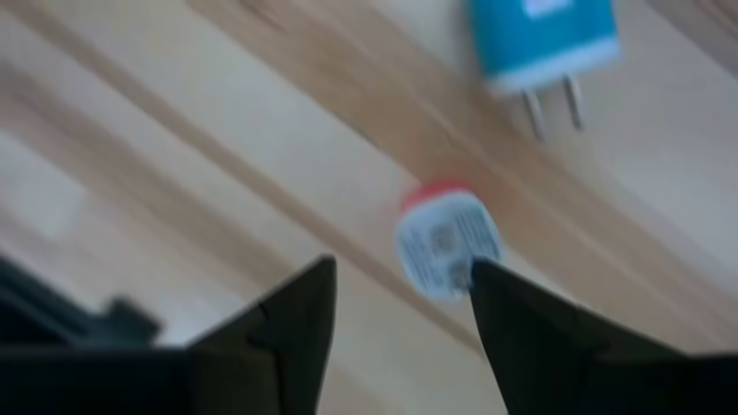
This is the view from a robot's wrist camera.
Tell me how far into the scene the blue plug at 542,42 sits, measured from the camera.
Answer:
9.1cm
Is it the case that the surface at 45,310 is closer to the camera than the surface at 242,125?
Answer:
No
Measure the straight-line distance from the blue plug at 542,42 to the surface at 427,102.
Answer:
4.5cm
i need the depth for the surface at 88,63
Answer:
13.8cm
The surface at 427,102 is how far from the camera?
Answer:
13.0cm
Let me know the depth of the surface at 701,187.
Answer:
12.8cm
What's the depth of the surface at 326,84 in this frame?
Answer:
13.2cm
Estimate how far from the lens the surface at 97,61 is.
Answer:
13.8cm
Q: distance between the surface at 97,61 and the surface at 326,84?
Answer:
8.7cm
